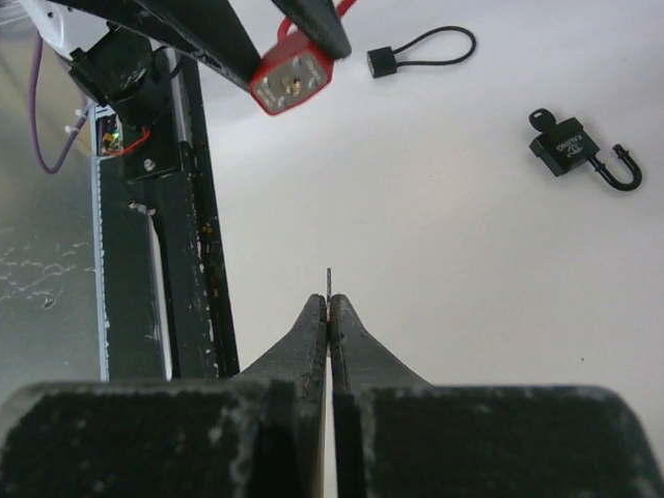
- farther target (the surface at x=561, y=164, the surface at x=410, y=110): the surface at x=410, y=110
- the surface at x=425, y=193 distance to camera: 20.0 inches
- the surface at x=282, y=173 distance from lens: 21.3 inches
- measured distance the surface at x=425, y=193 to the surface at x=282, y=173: 6.8 inches
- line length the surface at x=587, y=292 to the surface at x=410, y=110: 11.3 inches
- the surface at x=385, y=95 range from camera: 22.0 inches
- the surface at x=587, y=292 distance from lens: 17.7 inches
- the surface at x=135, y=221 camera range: 21.1 inches
